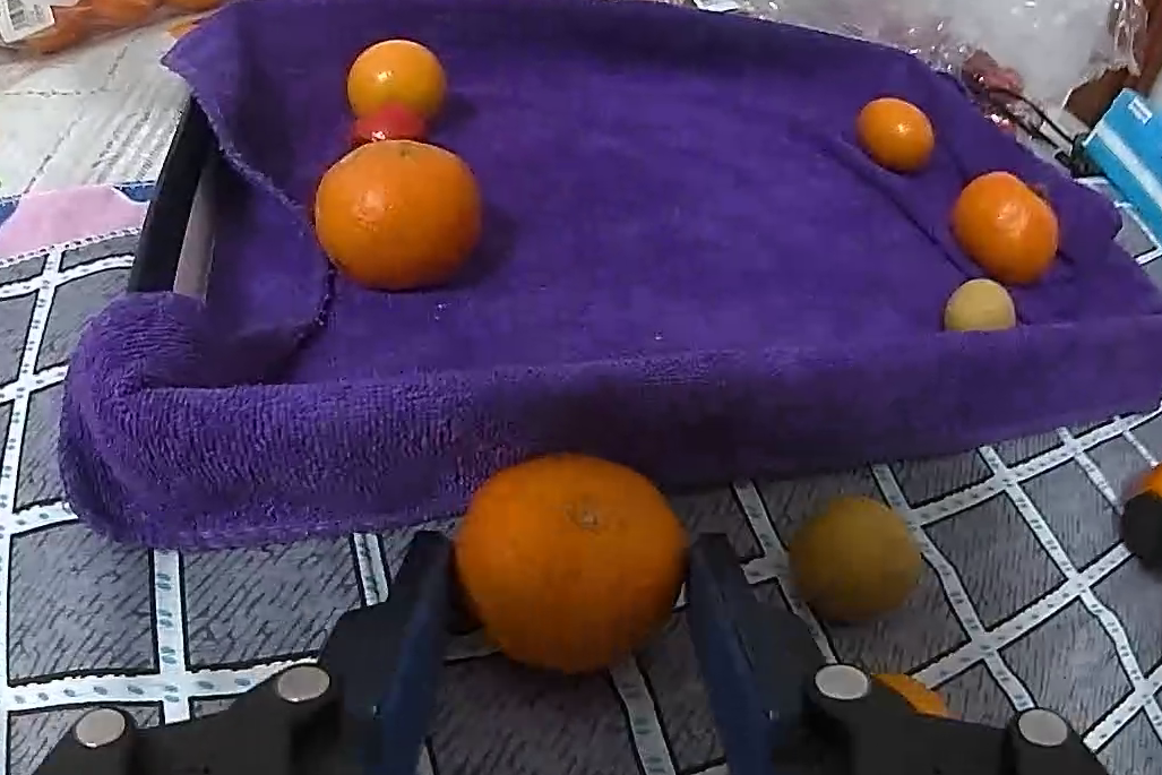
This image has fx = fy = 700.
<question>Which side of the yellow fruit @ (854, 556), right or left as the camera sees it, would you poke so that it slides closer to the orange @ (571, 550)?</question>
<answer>Right</answer>
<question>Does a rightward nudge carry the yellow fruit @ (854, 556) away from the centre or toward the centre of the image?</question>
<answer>Away from the centre</answer>
